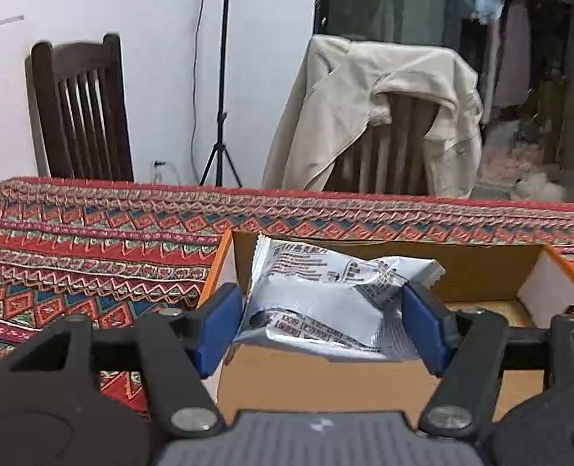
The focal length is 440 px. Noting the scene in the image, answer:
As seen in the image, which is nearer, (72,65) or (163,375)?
(163,375)

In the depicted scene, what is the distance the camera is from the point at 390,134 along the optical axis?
3.898 ft

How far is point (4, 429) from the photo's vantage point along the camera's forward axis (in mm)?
52

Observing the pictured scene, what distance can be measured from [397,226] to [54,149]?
650 mm

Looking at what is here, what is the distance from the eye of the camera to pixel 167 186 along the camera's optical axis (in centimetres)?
66.4

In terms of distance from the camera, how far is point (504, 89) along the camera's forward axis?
3004mm

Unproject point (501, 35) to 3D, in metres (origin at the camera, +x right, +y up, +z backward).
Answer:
(1.605, 1.460, -2.745)

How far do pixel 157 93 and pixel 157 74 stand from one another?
0.066 m

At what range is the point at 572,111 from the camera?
123.76 inches

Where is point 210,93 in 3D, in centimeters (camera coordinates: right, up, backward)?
(-32.3, 57.0, -172.4)

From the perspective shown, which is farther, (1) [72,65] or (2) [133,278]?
(1) [72,65]

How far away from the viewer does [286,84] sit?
1.794 meters

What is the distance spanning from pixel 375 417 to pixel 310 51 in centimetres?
115.7

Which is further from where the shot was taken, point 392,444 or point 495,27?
point 495,27

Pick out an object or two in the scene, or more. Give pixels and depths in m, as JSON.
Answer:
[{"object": "table", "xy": [94, 228], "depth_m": 0.529}, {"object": "cardboard box", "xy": [570, 281], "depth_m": 0.347}]

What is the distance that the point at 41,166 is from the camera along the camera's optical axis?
770mm

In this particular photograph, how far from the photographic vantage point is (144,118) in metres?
1.306

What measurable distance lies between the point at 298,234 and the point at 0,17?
617 mm
